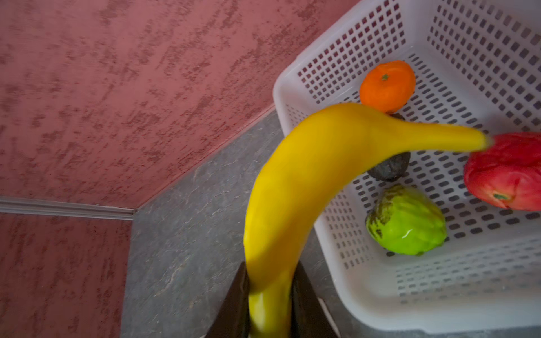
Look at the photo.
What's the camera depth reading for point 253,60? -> 383 mm from the camera.
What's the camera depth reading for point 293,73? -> 330 mm from the camera.
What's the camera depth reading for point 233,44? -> 348 mm from the camera.
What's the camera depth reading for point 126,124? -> 445 mm from the camera.
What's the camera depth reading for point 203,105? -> 450 mm from the camera.
